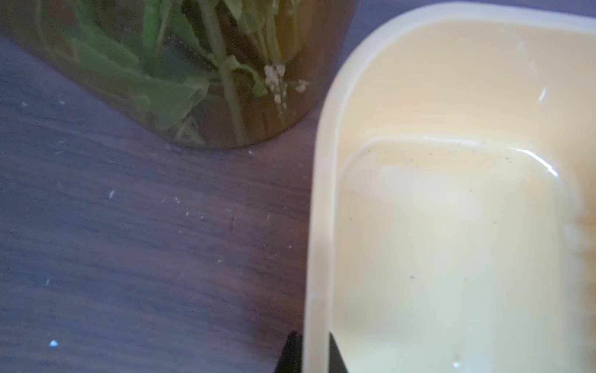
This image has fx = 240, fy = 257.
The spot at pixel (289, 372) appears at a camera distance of 7 cm.
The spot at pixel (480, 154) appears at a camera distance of 13 cm.
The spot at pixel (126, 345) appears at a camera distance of 12 cm.
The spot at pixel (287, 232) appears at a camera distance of 13 cm.
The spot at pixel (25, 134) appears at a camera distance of 13 cm.
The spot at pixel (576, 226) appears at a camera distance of 13 cm.
